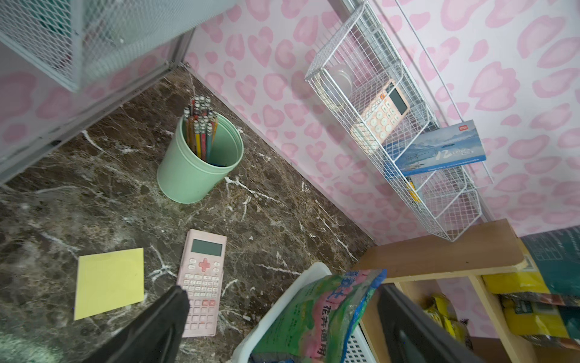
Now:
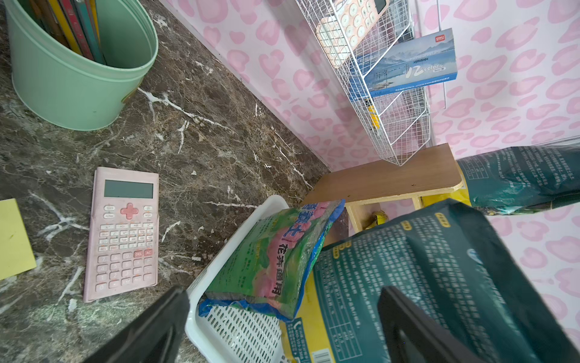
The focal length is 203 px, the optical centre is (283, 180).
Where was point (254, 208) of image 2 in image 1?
[298, 275]
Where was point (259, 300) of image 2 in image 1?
[305, 360]
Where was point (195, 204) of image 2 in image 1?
[250, 265]
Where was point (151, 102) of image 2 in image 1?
[228, 183]
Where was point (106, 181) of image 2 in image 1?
[193, 240]
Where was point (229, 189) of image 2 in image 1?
[278, 254]
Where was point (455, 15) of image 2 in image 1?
[476, 108]
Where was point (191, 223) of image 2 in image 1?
[245, 282]
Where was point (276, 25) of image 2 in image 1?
[320, 125]
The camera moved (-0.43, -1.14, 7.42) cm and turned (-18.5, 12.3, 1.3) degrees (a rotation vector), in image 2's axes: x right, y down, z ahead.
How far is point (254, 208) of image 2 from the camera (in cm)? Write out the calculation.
Same point in image 1: (298, 275)
Lens distortion: small, but non-square pixels can throw off triangulation
Estimated depth ~ 50.2 cm
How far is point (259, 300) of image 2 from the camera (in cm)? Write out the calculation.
Same point in image 1: (305, 360)
Lens distortion: small, but non-square pixels can throw off triangulation
Estimated depth ~ 23.7 cm
